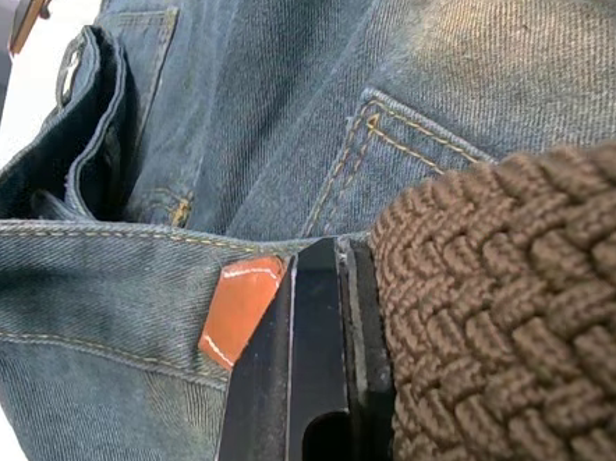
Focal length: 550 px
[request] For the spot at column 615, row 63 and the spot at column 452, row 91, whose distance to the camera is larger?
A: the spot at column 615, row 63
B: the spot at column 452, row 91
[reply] B
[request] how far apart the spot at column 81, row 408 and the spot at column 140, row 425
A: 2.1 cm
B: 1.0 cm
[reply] A
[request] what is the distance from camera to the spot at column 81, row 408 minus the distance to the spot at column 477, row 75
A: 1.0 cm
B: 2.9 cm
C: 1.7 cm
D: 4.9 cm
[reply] B
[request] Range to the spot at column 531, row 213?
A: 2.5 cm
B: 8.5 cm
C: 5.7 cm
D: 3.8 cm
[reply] C
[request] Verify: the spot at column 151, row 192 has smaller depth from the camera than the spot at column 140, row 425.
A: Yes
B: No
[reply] B
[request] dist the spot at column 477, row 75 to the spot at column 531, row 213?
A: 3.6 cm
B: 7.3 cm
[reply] B
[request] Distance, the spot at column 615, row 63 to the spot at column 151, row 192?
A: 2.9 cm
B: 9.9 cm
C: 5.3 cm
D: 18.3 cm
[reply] D
